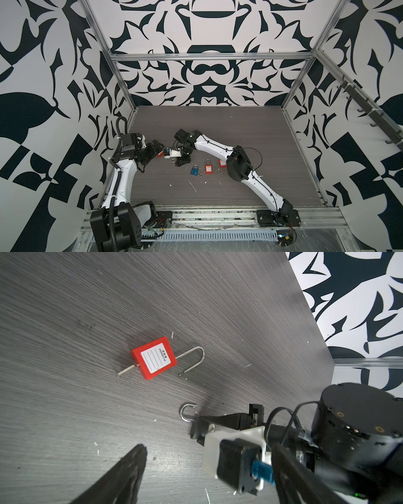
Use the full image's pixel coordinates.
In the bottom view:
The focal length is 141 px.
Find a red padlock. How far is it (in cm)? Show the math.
Location: (153, 357)
Endpoints: (157, 339), (161, 371)
Size in pixels = √((161 - 157)² + (371 - 339)²) = 32 px
True size ≈ 4.0 cm
Depth = focal length · true size / size in pixels = 141 · 4.0 / 32 = 17.6 cm
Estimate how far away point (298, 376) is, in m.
0.496
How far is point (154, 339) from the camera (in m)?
0.198
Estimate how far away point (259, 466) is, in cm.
11.3
